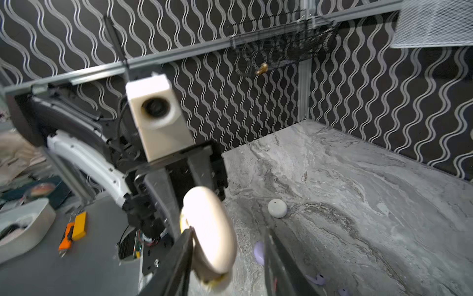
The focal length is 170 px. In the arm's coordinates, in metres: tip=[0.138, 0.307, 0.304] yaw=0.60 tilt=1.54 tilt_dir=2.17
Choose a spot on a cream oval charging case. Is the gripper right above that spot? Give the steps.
Cream oval charging case: at (202, 214)
Going straight down, the gripper lands at: (226, 238)
Gap right in the image ≈ -0.012 m
Gap up in the image ≈ 0.008 m
Image right, in the arm's axes = (cos(yaw), sin(yaw)) = (cos(0.60), sin(0.60)) = (0.825, 0.565)
Image up, in the arm's axes = (-sin(yaw), cos(yaw)) = (-0.565, 0.825)
Move = gap right * image right + gap up * image up = -0.012 * (0.825, 0.565) + 0.008 * (-0.565, 0.825) = (-0.014, 0.000) m
New position = tip + move = (0.138, 0.307) + (-0.014, 0.000) = (0.124, 0.307) m
Length of the move = sqrt((-0.014)^2 + 0.000^2) = 0.014 m
Lined up (within 0.02 m)? 0.014 < 0.02, so yes
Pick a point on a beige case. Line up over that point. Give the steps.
Beige case: at (165, 134)
Going straight down, the gripper lands at: (226, 238)
Gap right in the image ≈ -0.052 m
Gap up in the image ≈ 0.082 m
Image right, in the arm's axes = (cos(yaw), sin(yaw)) = (cos(0.60), sin(0.60)) = (0.825, 0.565)
Image up, in the arm's axes = (-sin(yaw), cos(yaw)) = (-0.565, 0.825)
Move = gap right * image right + gap up * image up = -0.052 * (0.825, 0.565) + 0.082 * (-0.565, 0.825) = (-0.089, 0.038) m
New position = tip + move = (0.138, 0.307) + (-0.089, 0.038) = (0.049, 0.345) m
Length of the move = sqrt((-0.089)^2 + 0.038^2) = 0.097 m
Lined up to begin with (within 0.02 m)? 0.097 >= 0.02, so no
